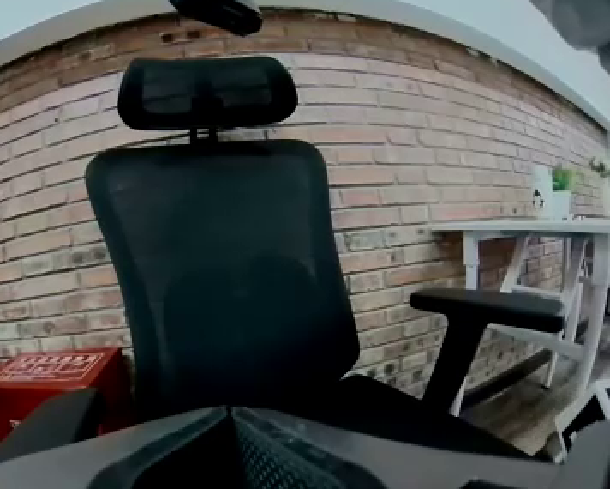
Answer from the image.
(1) please estimate depth for point x=358, y=194
[centimeters] Digits only.
Solution: 77.8
(2) From where this photo was taken, how far away is point x=115, y=57 in centimeters? Digits only.
Solution: 54.0
(3) When you look at this picture and think about how far things are from the camera, which would you say is nearer, point x=184, y=271 or point x=317, y=294?
Solution: point x=184, y=271
(4) point x=326, y=237 vs point x=401, y=131, which is further away
Solution: point x=401, y=131
